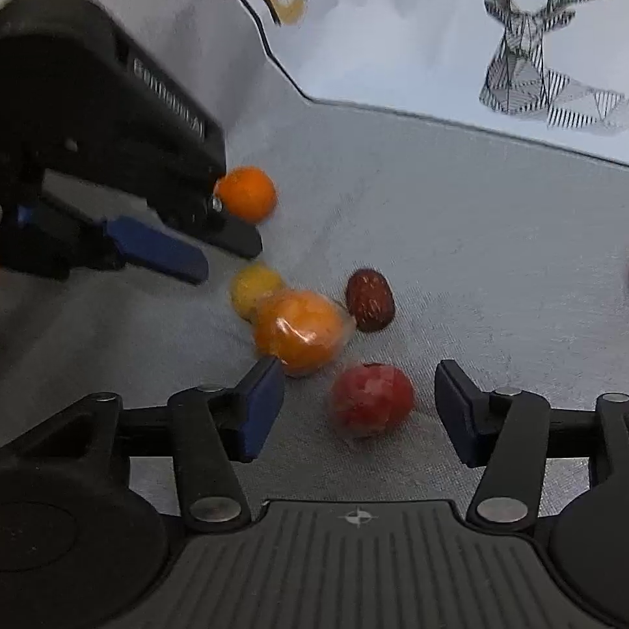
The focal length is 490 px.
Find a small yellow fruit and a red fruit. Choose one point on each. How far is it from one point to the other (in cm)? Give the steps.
Small yellow fruit: pixel (254, 283), depth ≈ 23.2 cm
Red fruit: pixel (369, 398), depth ≈ 18.6 cm
Offset across the image ≈ 6.9 cm
Depth offset = 23.2 - 18.6 = 4.6 cm
Total distance = √(offset across the image² + depth offset²) = √(6.9² + 4.6²) = 8.3 cm
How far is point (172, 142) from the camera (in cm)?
13.4
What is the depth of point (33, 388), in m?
0.22
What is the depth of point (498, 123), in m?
0.33
